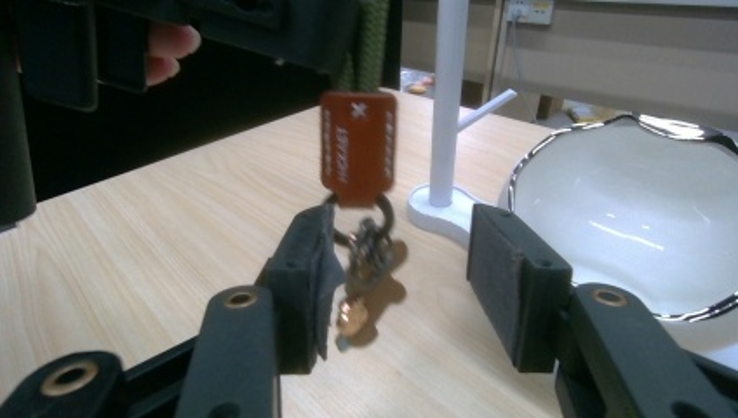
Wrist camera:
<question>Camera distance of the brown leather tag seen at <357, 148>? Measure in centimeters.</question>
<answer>11.7 centimeters.</answer>
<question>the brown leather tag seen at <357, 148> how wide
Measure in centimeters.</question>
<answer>2.3 centimeters.</answer>
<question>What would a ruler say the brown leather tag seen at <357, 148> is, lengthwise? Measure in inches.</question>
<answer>1.4 inches.</answer>
